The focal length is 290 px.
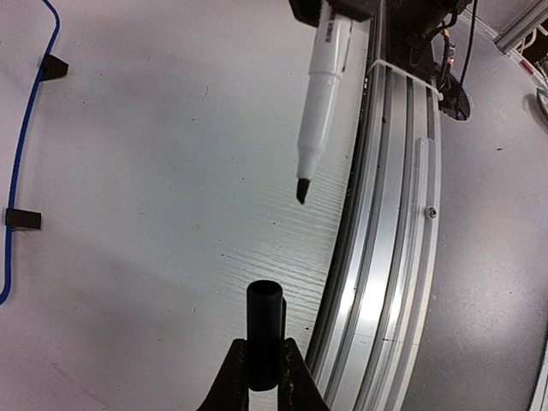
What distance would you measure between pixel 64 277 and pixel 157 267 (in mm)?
80

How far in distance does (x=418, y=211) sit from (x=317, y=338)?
0.148m

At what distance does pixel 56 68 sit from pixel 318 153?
11.19 inches

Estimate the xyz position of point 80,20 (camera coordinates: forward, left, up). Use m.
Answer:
(0.256, 0.224, 0.217)

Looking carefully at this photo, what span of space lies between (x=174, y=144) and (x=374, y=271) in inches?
7.79

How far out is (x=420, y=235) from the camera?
243mm

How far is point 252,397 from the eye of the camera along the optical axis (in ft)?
0.618

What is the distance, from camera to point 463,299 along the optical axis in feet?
0.769

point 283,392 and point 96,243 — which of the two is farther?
point 96,243

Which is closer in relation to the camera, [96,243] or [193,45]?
[96,243]

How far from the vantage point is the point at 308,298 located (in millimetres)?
220

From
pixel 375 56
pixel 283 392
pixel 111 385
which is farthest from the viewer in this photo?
pixel 375 56

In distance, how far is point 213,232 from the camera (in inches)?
8.67

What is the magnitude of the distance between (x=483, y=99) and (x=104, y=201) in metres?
0.501

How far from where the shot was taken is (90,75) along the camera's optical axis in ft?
0.779

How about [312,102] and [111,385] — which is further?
[111,385]

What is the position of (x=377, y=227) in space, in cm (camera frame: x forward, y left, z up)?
(23.8, -9.5, -2.3)

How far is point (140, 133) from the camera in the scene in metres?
0.231

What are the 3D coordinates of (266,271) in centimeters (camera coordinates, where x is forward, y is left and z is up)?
(22.0, 0.0, -5.4)

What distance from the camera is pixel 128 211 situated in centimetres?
21.1

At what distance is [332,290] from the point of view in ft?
0.732

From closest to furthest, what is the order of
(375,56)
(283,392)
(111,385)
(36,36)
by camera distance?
(283,392) < (111,385) < (36,36) < (375,56)

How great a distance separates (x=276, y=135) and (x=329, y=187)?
6.5 centimetres
